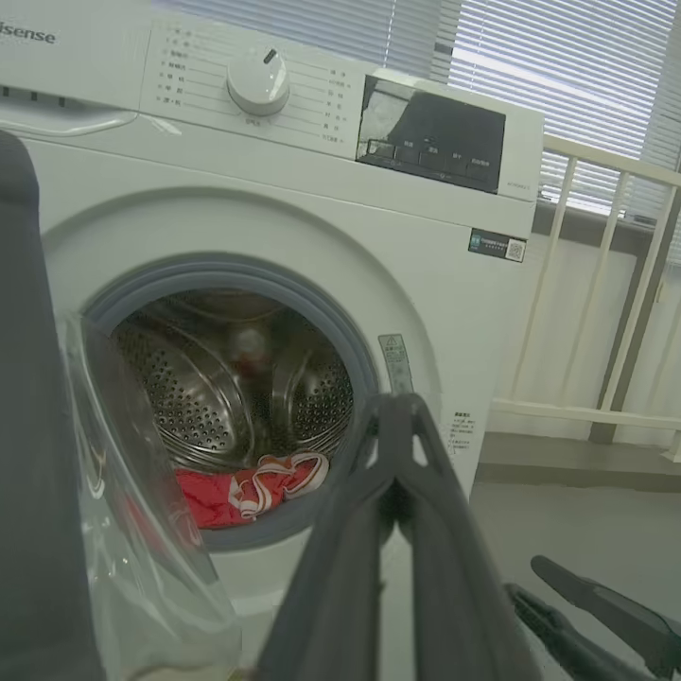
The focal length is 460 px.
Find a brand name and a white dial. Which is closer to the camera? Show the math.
Brand name: pixel (20, 32), depth ~ 35.3 cm
White dial: pixel (257, 83), depth ~ 39.6 cm
Comparison: 35.3 < 39.6
Answer: brand name
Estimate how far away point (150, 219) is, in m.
0.430
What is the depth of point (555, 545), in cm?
126.6
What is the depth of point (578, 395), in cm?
183.7
